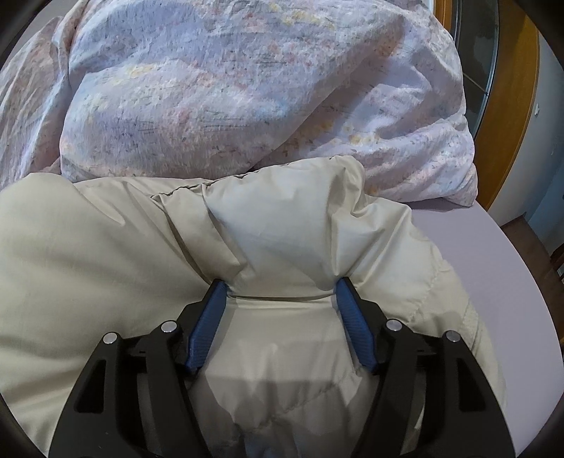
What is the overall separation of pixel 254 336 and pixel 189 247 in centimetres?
5.5

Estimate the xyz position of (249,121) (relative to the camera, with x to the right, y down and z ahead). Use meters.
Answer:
(-0.024, -0.078, 0.143)

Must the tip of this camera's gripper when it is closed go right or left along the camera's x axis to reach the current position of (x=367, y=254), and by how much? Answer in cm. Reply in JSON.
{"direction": "right", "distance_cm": 4.5}

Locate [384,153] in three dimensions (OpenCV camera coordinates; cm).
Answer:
(9.5, -7.0, 17.6)

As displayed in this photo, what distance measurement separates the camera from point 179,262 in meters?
0.101

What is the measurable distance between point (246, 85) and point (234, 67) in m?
0.018

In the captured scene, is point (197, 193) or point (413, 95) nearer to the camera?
point (197, 193)

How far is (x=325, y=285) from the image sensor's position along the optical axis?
0.377 ft

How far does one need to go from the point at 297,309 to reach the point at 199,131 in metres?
0.137

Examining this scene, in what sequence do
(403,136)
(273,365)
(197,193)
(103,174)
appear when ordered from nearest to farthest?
(273,365), (197,193), (103,174), (403,136)

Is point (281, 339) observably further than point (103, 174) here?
No

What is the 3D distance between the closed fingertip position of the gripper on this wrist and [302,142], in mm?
120

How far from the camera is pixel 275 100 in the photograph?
0.138 meters

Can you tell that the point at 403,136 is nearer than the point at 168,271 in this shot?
No

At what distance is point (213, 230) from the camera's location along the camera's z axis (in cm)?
10.3

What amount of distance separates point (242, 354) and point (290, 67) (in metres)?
0.181

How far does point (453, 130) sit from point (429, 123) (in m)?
0.059

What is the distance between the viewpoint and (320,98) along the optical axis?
14.5cm

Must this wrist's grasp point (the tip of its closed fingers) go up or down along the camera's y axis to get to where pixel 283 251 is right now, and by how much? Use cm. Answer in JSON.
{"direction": "up", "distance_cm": 2.6}

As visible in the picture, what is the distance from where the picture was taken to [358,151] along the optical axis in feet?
0.574

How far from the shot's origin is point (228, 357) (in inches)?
3.38

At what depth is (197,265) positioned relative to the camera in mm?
110

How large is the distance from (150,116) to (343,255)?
0.164 m

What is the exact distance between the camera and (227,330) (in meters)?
0.100

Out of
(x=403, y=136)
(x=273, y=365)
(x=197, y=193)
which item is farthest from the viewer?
(x=403, y=136)

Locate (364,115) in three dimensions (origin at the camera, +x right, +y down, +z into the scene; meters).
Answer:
(0.075, -0.103, 0.167)

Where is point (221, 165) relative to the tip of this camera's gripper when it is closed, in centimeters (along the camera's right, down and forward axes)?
(-4.9, -8.7, 3.5)
